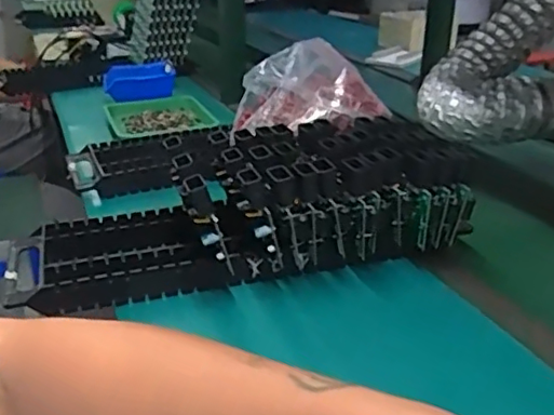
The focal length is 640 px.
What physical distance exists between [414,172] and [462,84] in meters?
0.238

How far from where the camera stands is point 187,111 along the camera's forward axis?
1144 mm

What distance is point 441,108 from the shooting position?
809mm

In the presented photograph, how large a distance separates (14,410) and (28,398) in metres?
0.010

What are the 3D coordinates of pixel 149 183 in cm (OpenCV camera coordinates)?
(-16.9, -3.1, 82.9)

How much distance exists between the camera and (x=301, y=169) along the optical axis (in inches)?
23.26

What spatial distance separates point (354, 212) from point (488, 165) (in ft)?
1.321

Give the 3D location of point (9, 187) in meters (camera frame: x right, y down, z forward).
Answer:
(-0.715, -0.051, 1.659)

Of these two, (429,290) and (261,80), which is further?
(261,80)

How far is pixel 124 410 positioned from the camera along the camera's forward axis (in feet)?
0.964

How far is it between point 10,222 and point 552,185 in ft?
4.248

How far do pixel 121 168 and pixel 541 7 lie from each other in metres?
0.590

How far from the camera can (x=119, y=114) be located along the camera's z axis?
1.120m

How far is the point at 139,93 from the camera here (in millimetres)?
1174

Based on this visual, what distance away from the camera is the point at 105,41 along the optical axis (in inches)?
62.78

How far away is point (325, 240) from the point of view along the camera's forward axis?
61.3 cm

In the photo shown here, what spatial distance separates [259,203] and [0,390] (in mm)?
318

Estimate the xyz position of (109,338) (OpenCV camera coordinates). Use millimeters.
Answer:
(-85, 66, 315)

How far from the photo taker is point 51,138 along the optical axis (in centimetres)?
181.2
